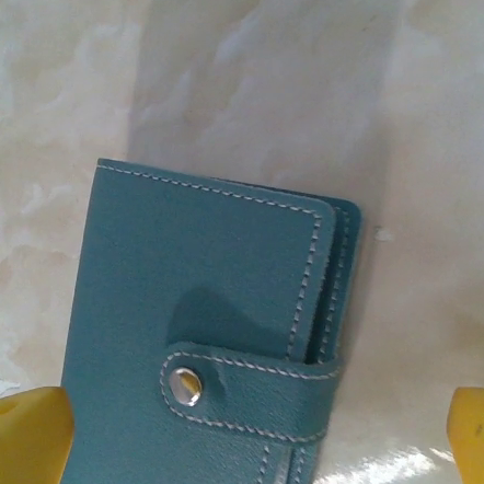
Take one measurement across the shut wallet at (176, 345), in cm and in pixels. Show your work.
True span ≈ 7.7 cm
Endpoints: (68, 329), (339, 369)
Span in the image = √((339 − 68)² + (369 − 329)²) = 274 px
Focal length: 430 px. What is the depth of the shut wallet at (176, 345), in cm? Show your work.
Depth = focal length × true span ÷ span in the image = 430 × 7.7 ÷ 274 = 12.1 cm
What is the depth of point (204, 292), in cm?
11.2
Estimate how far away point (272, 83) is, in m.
0.123
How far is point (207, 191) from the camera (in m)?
0.111
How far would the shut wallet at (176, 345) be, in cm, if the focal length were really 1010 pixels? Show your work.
Depth = focal length × true span ÷ span in the image = 1010 × 7.7 ÷ 274 = 28.4 cm
